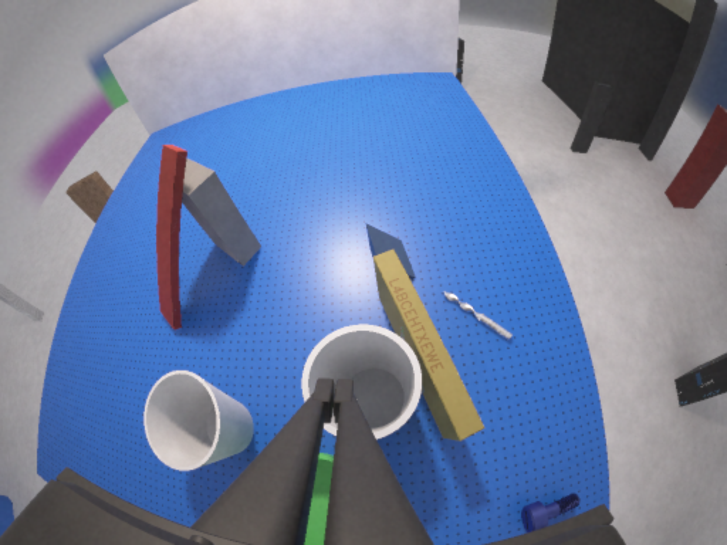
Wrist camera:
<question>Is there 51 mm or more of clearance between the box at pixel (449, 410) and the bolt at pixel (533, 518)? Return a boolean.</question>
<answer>True</answer>
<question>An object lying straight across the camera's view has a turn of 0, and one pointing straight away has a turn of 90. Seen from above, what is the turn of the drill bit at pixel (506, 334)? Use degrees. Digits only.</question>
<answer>41</answer>
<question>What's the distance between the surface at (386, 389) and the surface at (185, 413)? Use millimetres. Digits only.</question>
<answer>200</answer>
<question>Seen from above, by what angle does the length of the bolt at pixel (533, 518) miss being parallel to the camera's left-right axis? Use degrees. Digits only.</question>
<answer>7</answer>
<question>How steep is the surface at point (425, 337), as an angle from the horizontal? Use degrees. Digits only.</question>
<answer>0</answer>
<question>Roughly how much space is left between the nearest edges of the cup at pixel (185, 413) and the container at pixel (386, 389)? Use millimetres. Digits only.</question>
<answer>76</answer>
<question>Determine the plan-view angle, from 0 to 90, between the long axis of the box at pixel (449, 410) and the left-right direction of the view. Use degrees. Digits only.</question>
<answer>69</answer>
